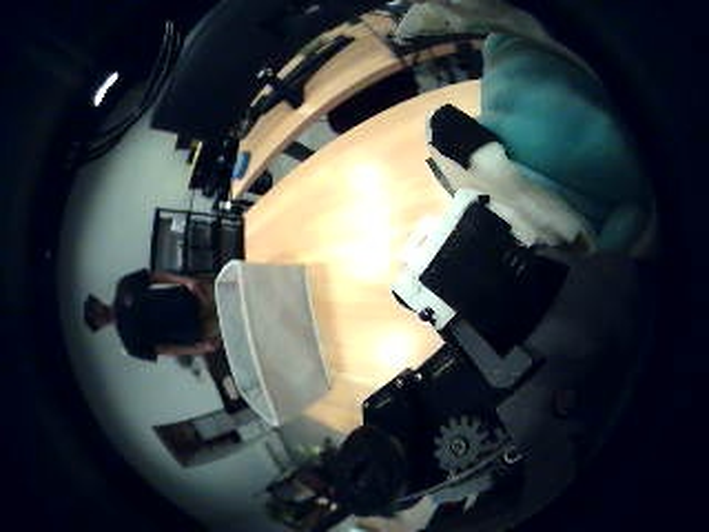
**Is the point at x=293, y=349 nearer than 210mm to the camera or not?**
No.

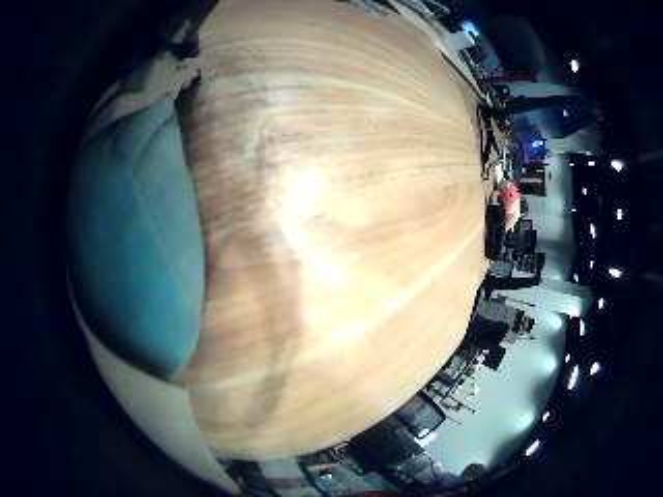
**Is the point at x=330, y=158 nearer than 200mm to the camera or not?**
Yes.

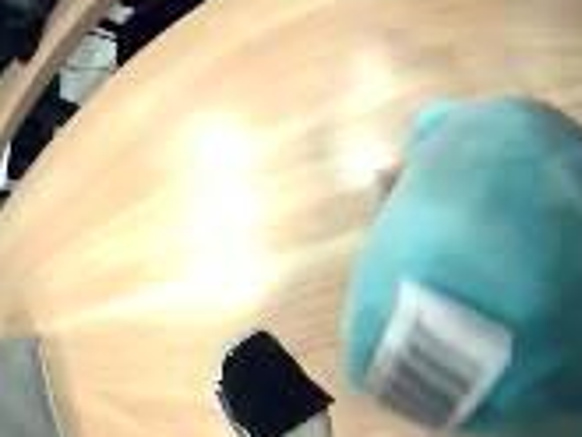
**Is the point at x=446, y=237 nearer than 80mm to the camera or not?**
Yes.

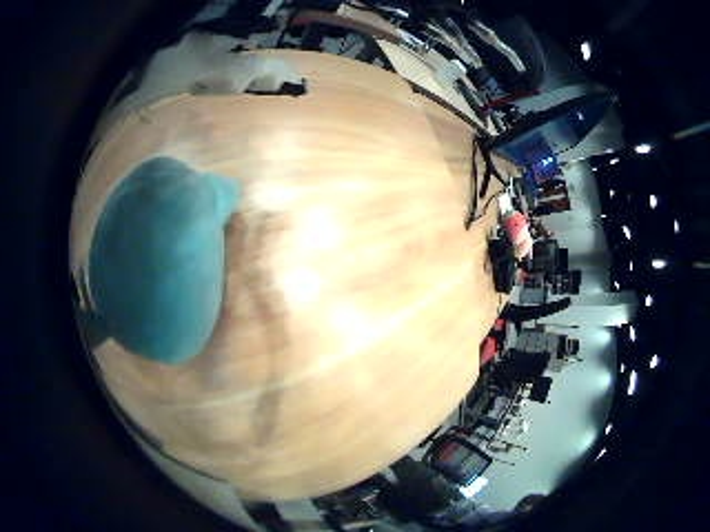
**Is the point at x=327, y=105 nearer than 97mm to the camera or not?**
No.

